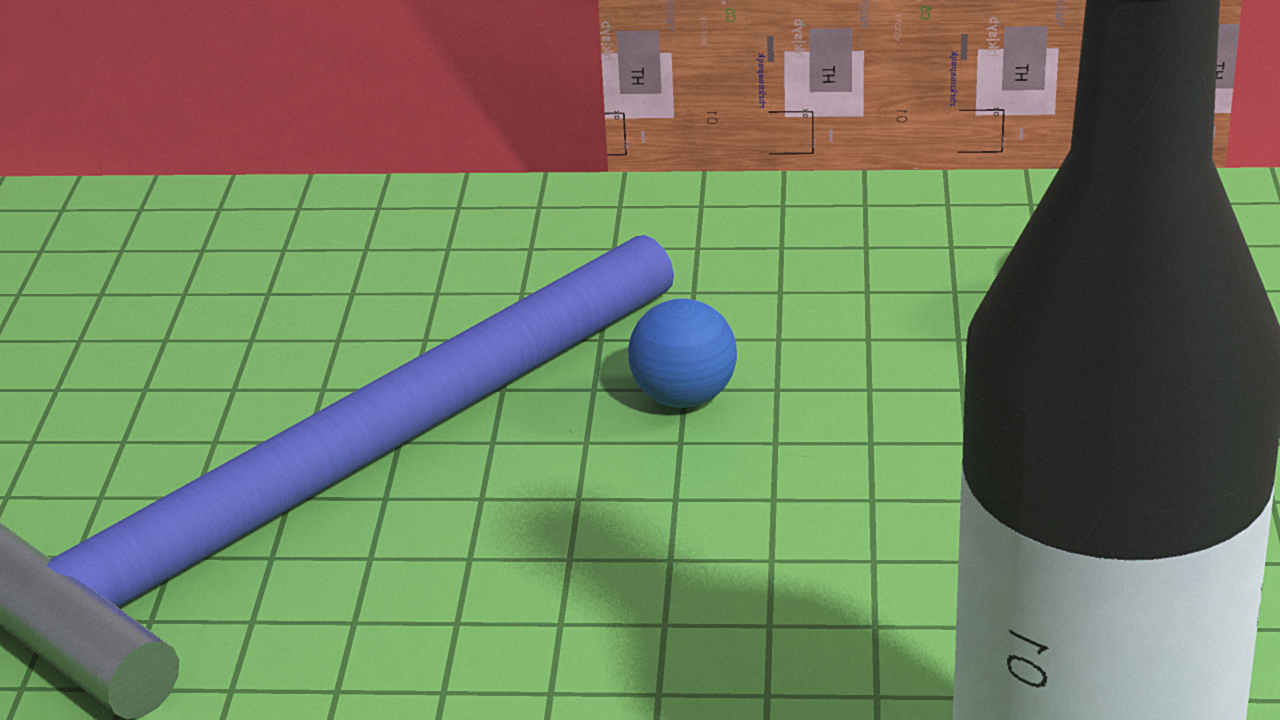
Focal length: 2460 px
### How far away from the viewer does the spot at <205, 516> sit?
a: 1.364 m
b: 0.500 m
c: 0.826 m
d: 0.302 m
c

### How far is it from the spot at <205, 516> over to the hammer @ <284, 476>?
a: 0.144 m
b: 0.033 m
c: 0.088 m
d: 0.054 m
b

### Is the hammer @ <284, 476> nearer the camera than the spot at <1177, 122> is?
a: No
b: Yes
a

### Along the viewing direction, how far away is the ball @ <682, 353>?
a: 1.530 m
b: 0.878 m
b

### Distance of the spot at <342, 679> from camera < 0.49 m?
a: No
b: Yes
a

